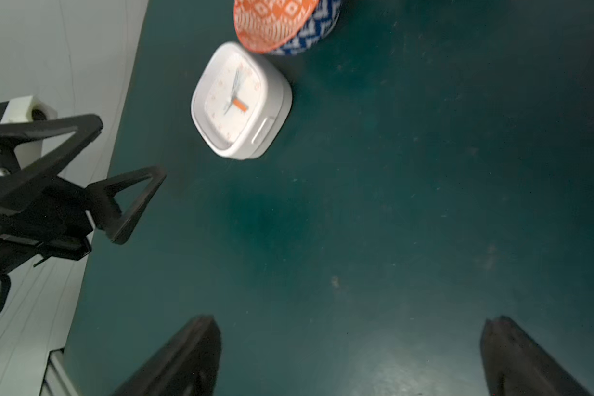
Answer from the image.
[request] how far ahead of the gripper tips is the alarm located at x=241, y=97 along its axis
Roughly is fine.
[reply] The alarm located at x=241, y=97: 24 cm.
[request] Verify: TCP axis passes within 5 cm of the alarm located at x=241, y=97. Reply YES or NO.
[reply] NO
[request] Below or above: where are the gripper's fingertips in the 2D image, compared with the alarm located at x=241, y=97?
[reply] In the 2D image, the gripper's fingertips are below the alarm located at x=241, y=97.
